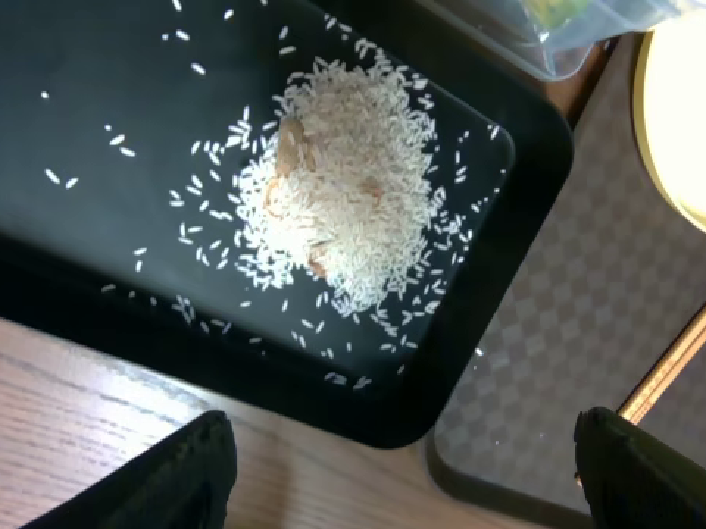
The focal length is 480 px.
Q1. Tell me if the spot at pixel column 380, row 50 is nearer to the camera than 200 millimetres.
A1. No.

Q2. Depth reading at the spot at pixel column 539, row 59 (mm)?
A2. Depth: 242 millimetres.

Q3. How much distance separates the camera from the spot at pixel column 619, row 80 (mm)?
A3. 258 millimetres or so.

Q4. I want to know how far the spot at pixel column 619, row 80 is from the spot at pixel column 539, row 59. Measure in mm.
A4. The distance is about 57 millimetres.

